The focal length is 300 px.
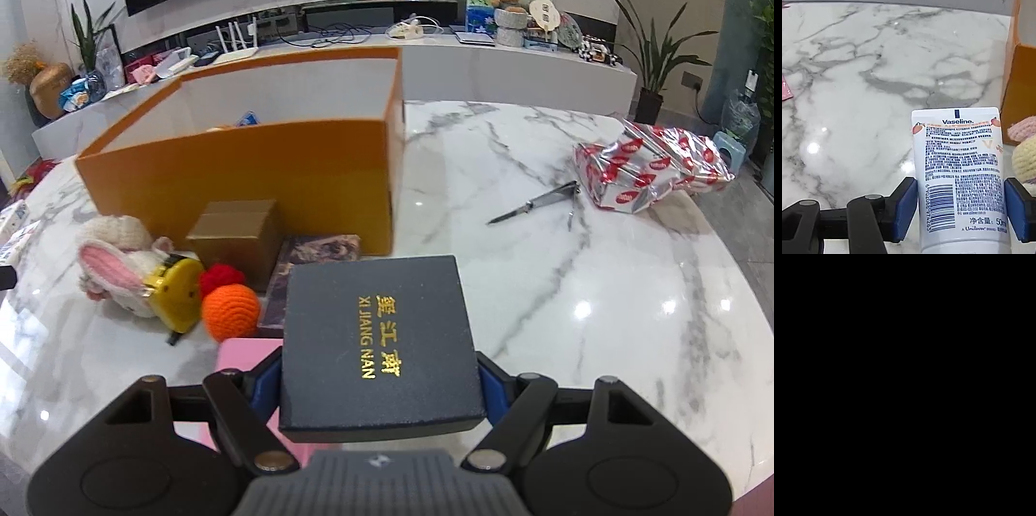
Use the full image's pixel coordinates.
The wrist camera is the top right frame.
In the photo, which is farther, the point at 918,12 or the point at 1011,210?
the point at 918,12

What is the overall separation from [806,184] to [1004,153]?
199 mm

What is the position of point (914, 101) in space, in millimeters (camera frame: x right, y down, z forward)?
(6, -30, 356)

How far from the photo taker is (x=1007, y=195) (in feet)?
0.435

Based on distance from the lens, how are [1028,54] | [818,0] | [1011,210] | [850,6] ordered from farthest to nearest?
[818,0] > [850,6] > [1028,54] > [1011,210]

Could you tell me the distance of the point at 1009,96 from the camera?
258 millimetres

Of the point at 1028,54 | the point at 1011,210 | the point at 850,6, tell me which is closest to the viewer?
the point at 1011,210

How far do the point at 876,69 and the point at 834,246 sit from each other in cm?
24.8

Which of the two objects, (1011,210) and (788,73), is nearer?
(1011,210)

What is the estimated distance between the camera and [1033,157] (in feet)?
0.715

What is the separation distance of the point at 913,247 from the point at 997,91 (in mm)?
222

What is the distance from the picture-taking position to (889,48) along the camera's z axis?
44.4 centimetres

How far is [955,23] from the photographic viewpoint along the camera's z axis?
49.8 centimetres

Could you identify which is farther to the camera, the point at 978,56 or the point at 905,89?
the point at 978,56

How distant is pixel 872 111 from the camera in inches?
13.66

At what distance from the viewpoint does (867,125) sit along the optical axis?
0.331 metres

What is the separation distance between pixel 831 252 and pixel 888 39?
1.097ft

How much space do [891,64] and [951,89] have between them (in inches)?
3.83

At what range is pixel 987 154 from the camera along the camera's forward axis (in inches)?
5.98

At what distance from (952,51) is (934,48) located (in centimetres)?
2.8

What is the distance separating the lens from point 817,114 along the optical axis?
0.349m

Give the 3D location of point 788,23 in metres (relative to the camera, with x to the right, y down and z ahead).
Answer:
(-0.242, -0.196, 0.535)

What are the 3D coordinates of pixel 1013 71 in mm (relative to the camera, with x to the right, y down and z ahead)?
(86, -46, 239)
